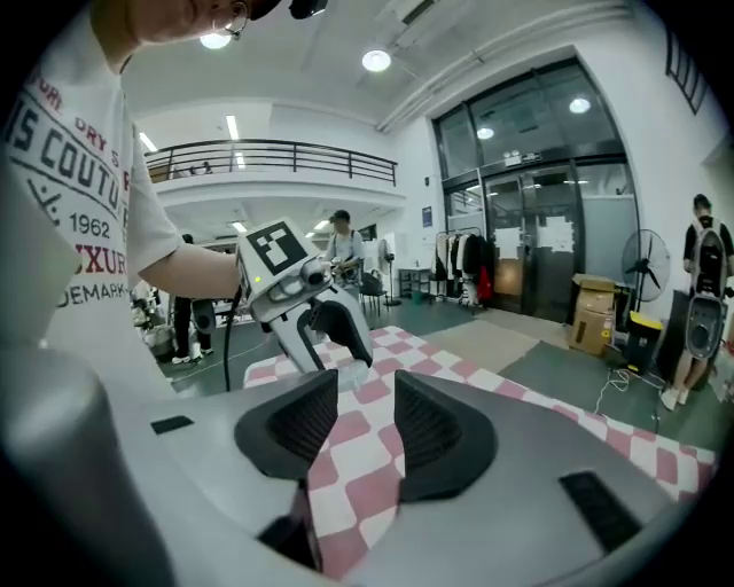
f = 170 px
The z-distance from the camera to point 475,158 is 2.63 m.
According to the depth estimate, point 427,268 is 3.78 m from the camera.
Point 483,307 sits 3.01 m from the camera.
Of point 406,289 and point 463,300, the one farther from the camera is point 406,289.
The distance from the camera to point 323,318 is 0.23 m.
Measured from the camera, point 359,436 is 0.26 m away.
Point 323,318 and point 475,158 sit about 4.16 m from each other.
